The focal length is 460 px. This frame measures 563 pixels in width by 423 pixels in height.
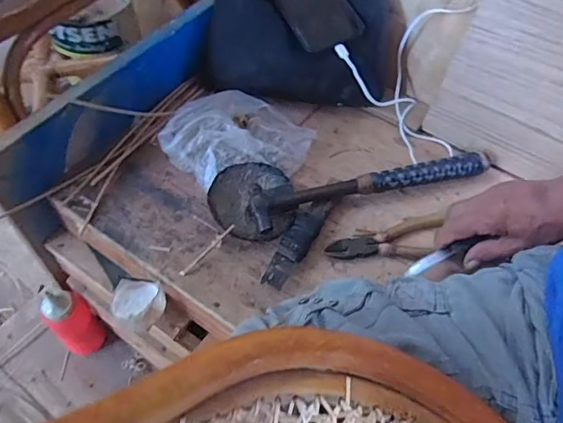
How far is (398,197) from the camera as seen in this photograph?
1.813ft

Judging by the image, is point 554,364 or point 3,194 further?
point 3,194

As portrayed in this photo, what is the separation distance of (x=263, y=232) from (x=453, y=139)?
295mm

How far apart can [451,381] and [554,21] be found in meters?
0.413

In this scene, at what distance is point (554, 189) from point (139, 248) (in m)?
0.404

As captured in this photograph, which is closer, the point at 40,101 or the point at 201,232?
the point at 201,232

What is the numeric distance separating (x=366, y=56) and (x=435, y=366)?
0.408 meters

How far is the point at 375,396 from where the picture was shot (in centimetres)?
29.5

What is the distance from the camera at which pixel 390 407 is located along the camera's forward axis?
29.4 cm

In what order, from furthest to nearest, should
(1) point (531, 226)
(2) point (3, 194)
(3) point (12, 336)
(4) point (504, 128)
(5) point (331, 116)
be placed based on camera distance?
(3) point (12, 336) → (5) point (331, 116) → (4) point (504, 128) → (2) point (3, 194) → (1) point (531, 226)

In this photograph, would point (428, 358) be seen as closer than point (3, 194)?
Yes

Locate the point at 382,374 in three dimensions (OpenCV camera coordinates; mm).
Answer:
(65, 105, 298)

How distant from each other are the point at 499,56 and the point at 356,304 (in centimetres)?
35.9

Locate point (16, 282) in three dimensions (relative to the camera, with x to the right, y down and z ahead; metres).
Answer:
(-0.448, 0.119, 0.781)

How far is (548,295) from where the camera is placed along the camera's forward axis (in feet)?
1.113

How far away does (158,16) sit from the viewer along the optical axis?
0.998m

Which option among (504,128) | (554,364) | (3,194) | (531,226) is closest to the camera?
(554,364)

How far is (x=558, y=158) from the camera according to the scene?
1.808 ft

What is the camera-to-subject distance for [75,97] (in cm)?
49.6

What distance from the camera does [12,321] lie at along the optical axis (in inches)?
28.54

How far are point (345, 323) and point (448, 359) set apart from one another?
2.97 inches

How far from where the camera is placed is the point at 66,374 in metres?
0.686

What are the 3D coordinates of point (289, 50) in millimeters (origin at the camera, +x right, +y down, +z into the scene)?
(10, -197, 565)
